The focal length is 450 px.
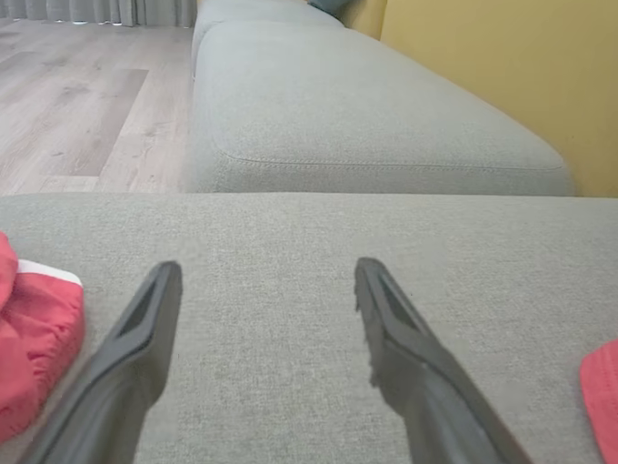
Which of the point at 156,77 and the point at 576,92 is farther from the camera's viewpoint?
the point at 156,77

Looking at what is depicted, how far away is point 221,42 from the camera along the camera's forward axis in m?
1.130

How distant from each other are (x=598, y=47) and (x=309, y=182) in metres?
0.504

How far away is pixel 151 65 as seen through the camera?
228.7 centimetres

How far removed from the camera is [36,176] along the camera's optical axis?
1127 millimetres

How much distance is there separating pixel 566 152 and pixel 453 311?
23.74 inches

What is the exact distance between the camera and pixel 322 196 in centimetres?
43.6

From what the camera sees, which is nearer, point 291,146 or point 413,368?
point 413,368

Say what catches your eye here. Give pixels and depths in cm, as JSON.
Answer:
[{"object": "sofa", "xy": [593, 25], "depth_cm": 71.2}]

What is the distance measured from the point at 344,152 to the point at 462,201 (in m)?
0.196

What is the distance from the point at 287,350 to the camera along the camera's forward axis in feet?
0.783

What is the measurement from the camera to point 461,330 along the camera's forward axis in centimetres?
26.6

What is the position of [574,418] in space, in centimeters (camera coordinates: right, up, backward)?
(13.0, -9.1, -22.5)

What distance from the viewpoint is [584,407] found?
0.758ft

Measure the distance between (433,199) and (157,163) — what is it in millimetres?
1026

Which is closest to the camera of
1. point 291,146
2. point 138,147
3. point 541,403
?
point 541,403

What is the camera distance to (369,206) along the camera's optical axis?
40.9 centimetres

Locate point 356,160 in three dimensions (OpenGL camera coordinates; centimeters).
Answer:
(6.2, 9.4, -59.6)
